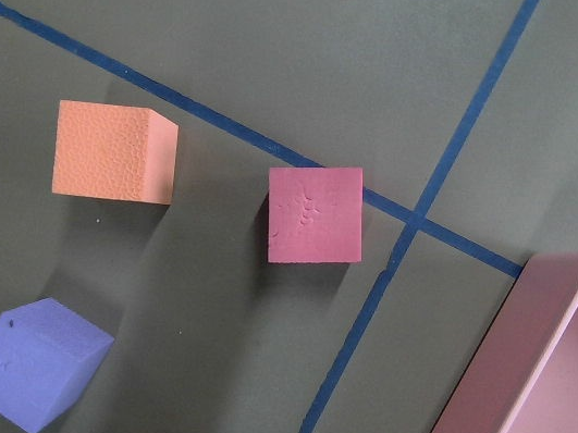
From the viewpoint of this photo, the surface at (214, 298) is 0.382 metres away.
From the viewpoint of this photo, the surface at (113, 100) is 0.387 metres away.
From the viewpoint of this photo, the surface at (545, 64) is 0.366 metres away.
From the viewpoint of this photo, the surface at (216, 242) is 0.382 metres away.
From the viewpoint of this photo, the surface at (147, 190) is 0.333 metres away.
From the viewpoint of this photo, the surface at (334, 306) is 0.376 metres away.
